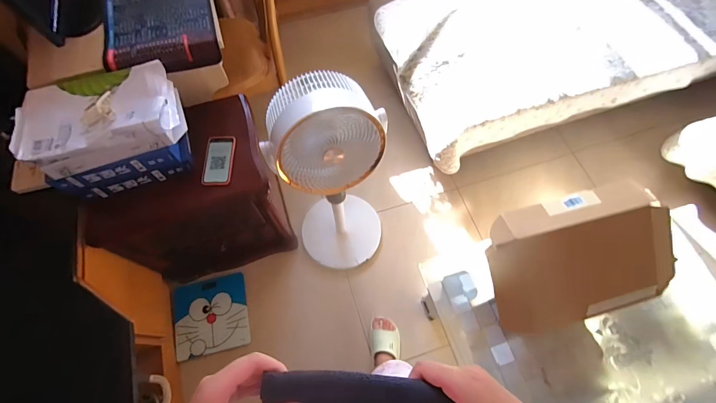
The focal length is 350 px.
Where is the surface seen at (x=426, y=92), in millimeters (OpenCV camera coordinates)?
(254, -405, 1311)

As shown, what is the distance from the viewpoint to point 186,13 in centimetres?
99.1

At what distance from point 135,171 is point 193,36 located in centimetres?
39.3

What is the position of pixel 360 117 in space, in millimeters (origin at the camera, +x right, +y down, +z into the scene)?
(7, -190, 800)

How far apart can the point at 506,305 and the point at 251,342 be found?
0.88 metres

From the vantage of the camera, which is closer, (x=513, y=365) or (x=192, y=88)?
(x=513, y=365)

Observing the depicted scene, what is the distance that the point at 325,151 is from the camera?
0.84 meters

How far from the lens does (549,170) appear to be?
4.955 feet

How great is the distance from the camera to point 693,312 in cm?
102.6

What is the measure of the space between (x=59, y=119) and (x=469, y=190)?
1.41 metres

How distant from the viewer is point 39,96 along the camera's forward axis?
0.89 metres

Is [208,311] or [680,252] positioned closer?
[680,252]

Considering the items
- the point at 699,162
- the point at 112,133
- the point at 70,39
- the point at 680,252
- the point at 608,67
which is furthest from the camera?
the point at 699,162

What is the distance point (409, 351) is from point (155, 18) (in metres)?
1.35

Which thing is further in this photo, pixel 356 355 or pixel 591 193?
pixel 356 355

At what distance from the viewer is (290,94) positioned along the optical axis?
31.81 inches

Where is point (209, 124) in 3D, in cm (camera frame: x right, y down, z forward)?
(-45.9, -23.9, 109.5)

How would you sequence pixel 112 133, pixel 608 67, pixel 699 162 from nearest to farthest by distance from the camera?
pixel 112 133, pixel 608 67, pixel 699 162

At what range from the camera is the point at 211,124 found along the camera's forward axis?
3.594ft

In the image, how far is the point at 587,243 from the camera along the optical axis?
0.86 meters

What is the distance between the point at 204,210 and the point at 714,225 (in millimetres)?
1910

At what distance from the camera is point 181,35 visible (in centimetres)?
95.9

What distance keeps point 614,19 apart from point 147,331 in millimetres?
2033
